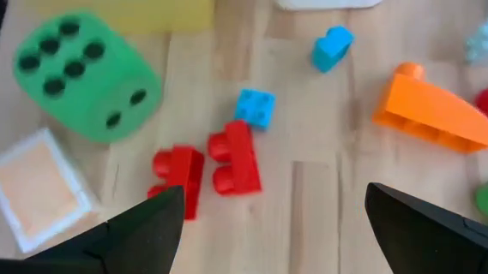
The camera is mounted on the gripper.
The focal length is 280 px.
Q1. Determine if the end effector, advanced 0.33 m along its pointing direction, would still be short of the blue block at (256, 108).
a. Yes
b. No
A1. b.

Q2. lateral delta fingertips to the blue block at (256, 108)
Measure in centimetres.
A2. left 1.0 cm

